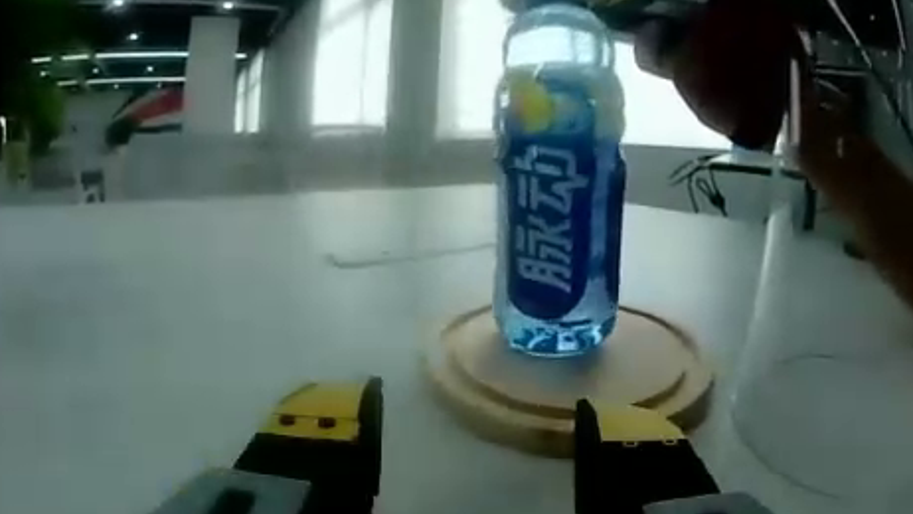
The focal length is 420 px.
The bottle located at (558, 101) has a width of 6.3 cm.
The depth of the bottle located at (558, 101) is 18.9 cm.
